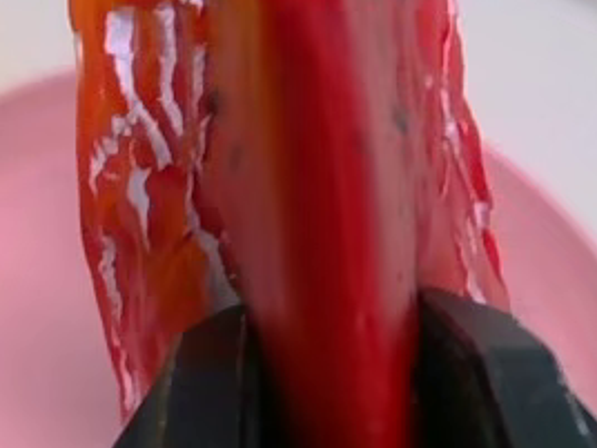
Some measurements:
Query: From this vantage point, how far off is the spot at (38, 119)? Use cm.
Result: 23.9 cm
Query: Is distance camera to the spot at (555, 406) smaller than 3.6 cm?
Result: no
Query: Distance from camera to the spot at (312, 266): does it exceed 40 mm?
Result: yes
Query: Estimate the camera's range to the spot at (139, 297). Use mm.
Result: 116 mm
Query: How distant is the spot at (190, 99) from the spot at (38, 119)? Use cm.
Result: 15.8 cm
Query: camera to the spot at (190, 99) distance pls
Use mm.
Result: 94 mm
